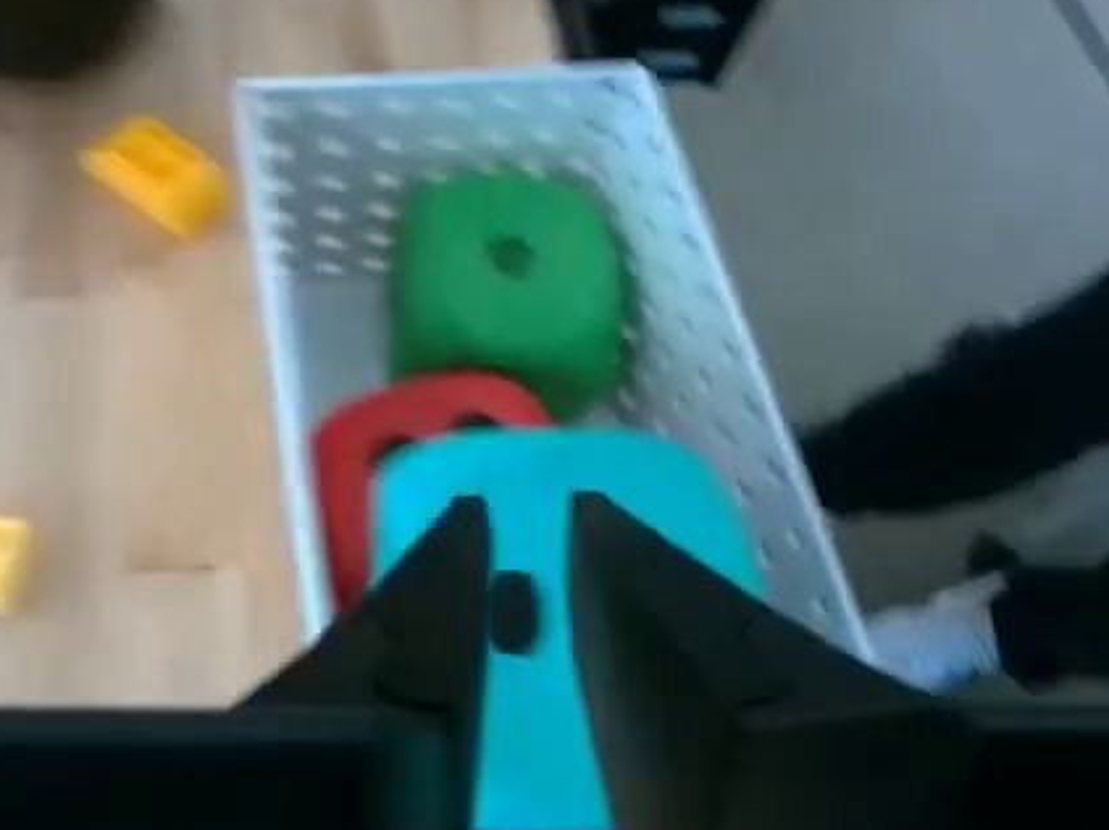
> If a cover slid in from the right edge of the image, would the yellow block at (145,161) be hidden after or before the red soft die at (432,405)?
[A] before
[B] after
B
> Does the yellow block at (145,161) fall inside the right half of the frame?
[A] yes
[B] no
B
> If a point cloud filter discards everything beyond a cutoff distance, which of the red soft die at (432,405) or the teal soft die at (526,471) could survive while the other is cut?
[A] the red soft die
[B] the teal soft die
B
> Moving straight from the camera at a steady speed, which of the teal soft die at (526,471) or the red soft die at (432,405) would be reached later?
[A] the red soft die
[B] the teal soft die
A
